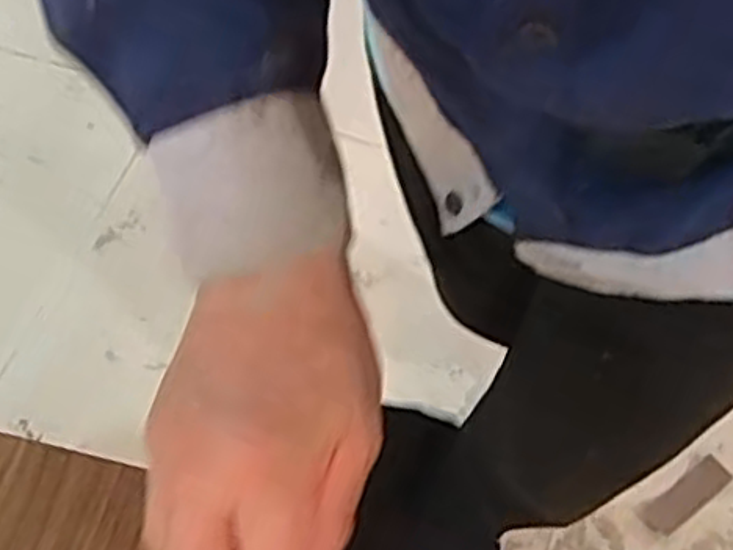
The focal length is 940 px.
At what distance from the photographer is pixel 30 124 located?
1590 millimetres

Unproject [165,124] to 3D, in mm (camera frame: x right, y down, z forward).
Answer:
(-73, -54, 340)

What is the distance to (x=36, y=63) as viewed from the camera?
165.9cm

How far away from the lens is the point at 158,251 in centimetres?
140.3

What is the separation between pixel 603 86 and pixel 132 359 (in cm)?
108.0

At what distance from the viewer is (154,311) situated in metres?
1.352

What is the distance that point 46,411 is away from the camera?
4.241 feet

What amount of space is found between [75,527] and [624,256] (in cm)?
29.4

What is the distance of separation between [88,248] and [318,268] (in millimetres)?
1188

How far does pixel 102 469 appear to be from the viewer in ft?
1.278

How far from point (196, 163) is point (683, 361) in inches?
17.57

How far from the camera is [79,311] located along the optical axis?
1.380 m

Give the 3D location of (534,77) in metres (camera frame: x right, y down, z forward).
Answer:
(0.064, -0.075, 0.364)

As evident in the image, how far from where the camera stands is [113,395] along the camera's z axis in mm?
1287

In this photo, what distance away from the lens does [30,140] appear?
1571 mm

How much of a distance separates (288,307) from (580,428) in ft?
1.471

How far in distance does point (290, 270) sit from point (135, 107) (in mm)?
88

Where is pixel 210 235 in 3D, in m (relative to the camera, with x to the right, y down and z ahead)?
(-0.056, -0.013, 0.334)
